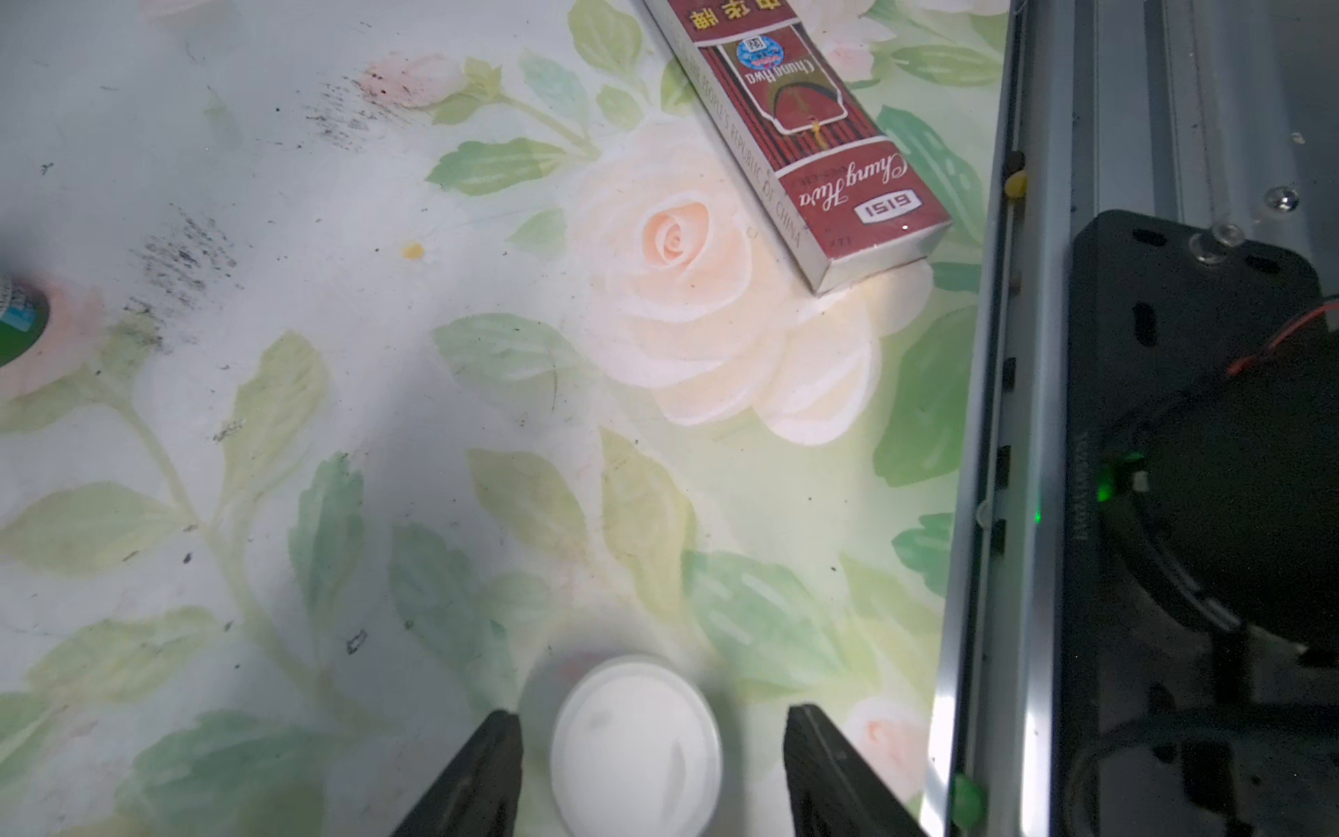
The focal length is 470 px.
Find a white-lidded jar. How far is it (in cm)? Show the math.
Position in the image: (637, 747)
Edge pixels: (549, 746), (721, 746)
Apparent size = 721 - 549 = 172 px
Real size ≈ 3.4 cm
Distance = focal length · real size / apparent size = 470 · 3.4 / 172 = 9.3 cm
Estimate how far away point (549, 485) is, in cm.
14.0
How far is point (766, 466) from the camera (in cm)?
14.3
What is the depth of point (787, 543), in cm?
13.5
